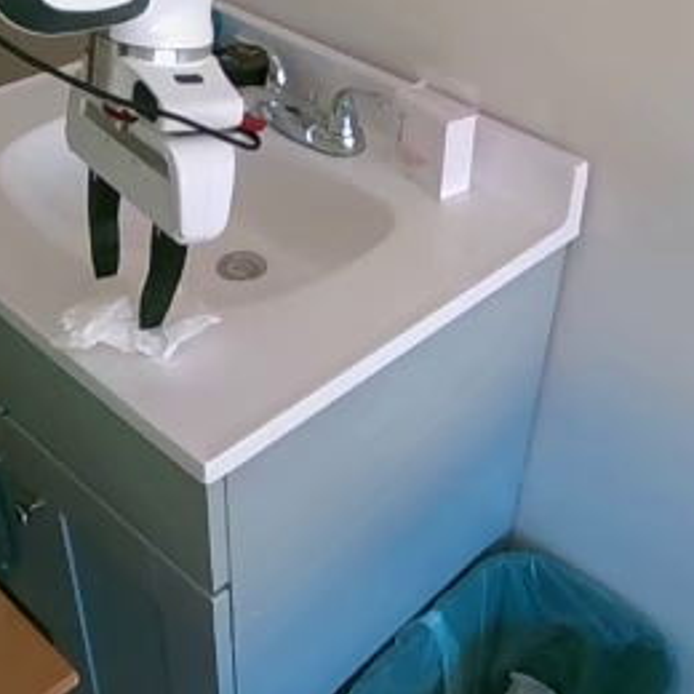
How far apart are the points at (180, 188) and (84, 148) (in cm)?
15.8
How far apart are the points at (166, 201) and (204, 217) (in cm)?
3.0
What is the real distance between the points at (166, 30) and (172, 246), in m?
0.16
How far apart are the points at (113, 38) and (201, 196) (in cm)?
12.5
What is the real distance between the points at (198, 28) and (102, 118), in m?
0.12
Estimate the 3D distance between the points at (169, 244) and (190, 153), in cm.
9.0
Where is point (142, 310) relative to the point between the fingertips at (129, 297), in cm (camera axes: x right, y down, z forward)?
1.9, 0.9, -4.2
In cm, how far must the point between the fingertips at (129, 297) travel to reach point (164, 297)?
5.6
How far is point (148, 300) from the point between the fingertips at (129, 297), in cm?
5.7
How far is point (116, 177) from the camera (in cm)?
79.5
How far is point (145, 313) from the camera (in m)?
0.80
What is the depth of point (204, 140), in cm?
72.1
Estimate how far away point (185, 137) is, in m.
0.71
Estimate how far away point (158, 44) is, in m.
0.72
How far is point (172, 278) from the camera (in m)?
0.80
